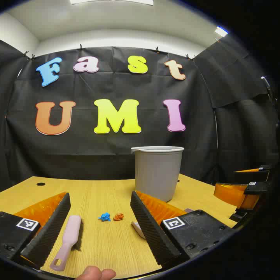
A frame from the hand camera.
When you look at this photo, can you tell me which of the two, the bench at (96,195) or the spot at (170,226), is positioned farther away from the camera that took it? bench at (96,195)
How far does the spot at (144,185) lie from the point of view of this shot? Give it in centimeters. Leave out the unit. 43.9
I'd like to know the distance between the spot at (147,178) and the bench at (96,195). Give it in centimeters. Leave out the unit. 23.8
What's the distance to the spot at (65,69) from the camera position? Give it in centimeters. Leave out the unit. 70.4
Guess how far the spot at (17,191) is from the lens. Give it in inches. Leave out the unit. 11.8
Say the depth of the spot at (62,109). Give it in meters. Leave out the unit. 0.683
